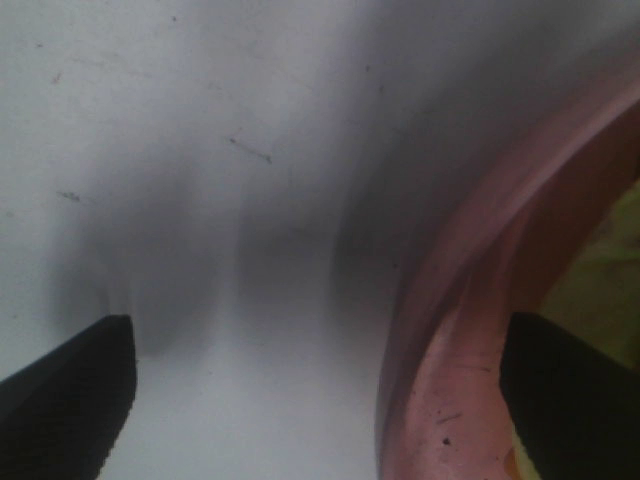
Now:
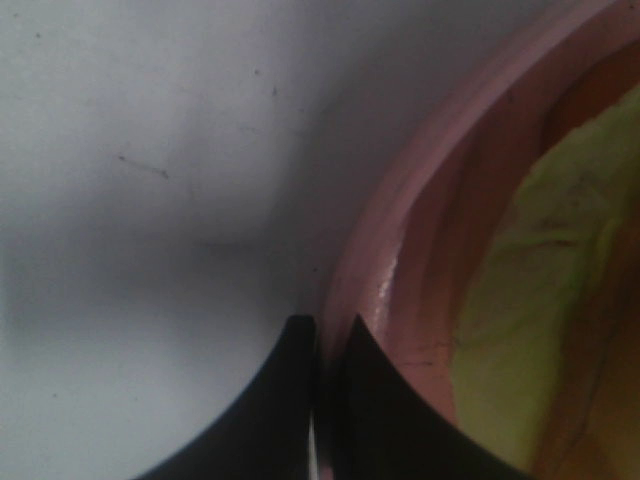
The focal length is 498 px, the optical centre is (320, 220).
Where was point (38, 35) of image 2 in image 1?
[174, 18]
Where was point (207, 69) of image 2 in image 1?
[322, 62]
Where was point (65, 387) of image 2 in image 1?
[149, 353]
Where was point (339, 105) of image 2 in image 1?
[441, 106]
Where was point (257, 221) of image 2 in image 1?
[347, 212]
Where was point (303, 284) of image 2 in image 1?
[381, 278]
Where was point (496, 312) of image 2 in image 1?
[578, 324]
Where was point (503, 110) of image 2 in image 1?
[608, 123]
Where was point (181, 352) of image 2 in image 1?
[259, 331]
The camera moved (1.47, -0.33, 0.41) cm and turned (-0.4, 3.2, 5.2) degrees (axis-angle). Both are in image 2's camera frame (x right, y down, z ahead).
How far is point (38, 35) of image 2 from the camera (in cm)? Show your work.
Match in image 1: (174, 18)
Lens distortion: small
Corrected for the turn = (174, 18) rotated by (0.4, -3.2, -5.2) degrees = (124, 26)
Disparity in x = 124 - 38 = 86 px
Pixels from centre = 124 - 320 = -196 px
Depth = (focal length * move right - pixels from centre * move ahead) / disparity = (498 * 1.47 - (-196) * 0.41) / 86 = (732.06 - (-80.36)) / 86 = 812.42 / 86 = 9.4 cm
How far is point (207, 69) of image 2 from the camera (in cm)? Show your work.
Match in image 1: (322, 62)
Lens distortion: small
Corrected for the turn = (322, 62) rotated by (0.4, -3.2, -5.2) degrees = (280, 60)
Disparity in x = 280 - 207 = 73 px
Pixels from centre = 280 - 320 = -40 px
Depth = (focal length * move right - pixels from centre * move ahead) / disparity = (498 * 1.47 - (-40) * 0.41) / 73 = (732.06 - (-16.4)) / 73 = 748.46 / 73 = 10.3 cm
